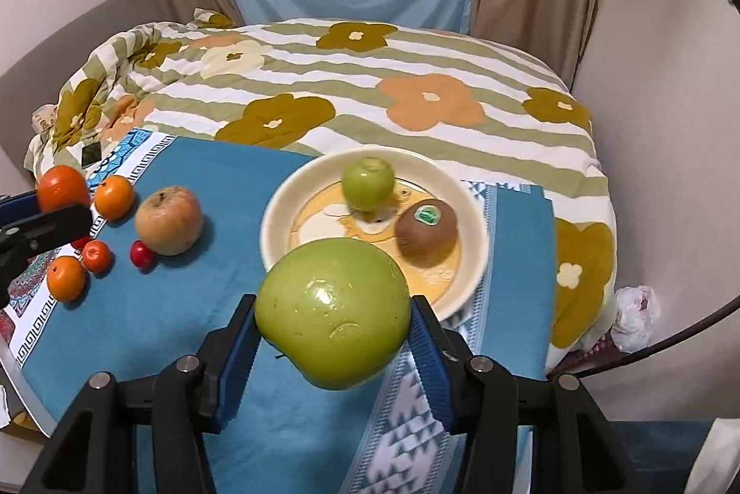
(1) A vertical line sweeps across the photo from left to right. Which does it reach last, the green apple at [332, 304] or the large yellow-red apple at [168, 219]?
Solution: the green apple
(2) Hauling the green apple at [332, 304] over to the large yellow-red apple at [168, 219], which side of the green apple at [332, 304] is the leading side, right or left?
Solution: left
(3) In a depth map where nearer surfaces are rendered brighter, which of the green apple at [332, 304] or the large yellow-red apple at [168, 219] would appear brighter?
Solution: the green apple
